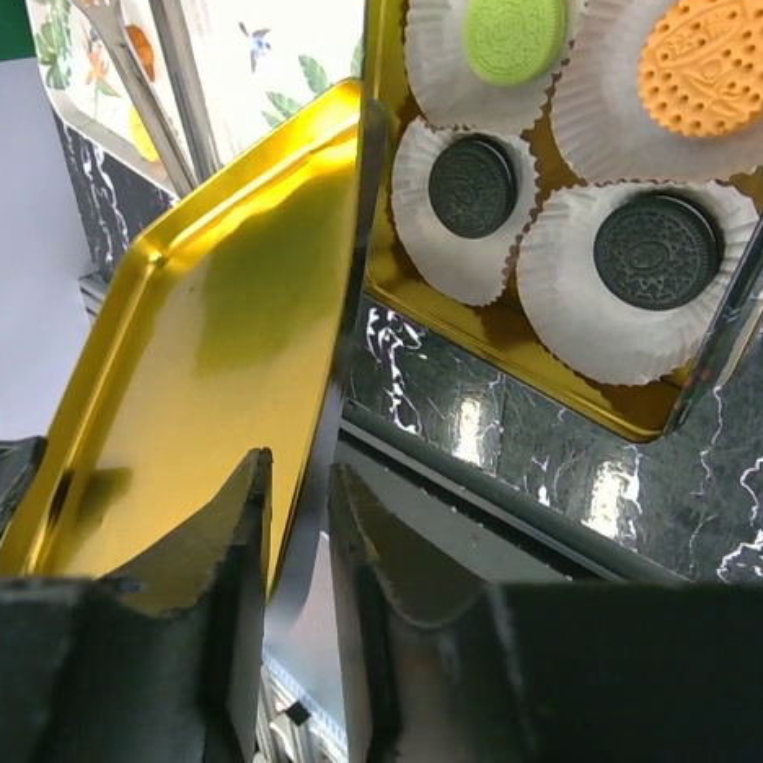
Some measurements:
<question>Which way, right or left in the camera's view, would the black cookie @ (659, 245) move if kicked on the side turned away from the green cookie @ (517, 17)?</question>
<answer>left</answer>
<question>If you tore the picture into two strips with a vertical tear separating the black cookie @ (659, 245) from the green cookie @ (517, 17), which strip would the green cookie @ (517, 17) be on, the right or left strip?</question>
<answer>left</answer>
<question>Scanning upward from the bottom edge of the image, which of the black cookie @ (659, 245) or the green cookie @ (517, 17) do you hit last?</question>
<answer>the green cookie</answer>
